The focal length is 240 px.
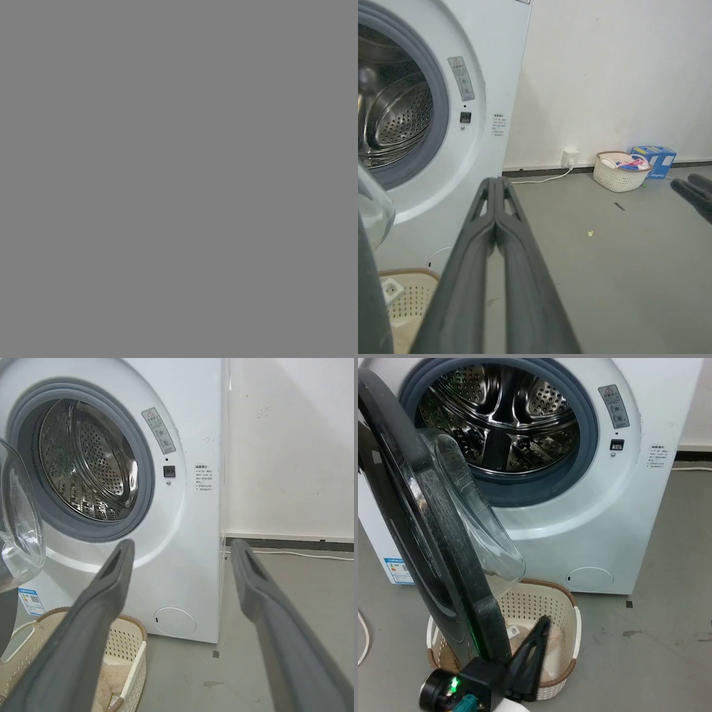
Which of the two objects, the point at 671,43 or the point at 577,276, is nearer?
the point at 577,276

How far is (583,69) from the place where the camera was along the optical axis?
115.4 centimetres

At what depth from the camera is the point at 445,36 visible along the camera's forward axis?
375 mm

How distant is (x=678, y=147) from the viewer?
1.77m

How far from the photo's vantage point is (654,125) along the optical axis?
156.4 centimetres

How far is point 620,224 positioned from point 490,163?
80.8 cm

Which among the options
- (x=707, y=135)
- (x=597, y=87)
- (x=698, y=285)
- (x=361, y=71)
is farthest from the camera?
(x=707, y=135)

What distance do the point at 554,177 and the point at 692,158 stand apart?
1192 millimetres

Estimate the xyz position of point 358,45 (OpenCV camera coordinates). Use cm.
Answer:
(-48.0, -36.2, 57.7)

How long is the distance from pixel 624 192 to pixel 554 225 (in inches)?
22.70

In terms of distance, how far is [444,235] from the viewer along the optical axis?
56.4 cm

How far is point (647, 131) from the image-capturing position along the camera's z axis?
156.6 centimetres

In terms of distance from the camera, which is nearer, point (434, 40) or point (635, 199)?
point (434, 40)

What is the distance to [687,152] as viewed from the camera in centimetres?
184.3

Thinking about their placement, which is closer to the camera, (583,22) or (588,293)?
(588,293)

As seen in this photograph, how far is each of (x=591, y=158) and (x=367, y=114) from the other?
118.8cm

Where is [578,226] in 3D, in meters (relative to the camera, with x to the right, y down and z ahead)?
(0.178, 0.212, 1.051)

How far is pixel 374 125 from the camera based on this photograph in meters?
0.70

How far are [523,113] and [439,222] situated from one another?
732mm

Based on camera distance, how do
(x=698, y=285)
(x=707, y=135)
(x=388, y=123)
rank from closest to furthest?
(x=388, y=123) < (x=698, y=285) < (x=707, y=135)

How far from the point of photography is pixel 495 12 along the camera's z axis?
1.256 ft

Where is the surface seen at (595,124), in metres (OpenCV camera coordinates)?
(0.328, -0.288, 1.370)

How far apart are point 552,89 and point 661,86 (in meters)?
0.69
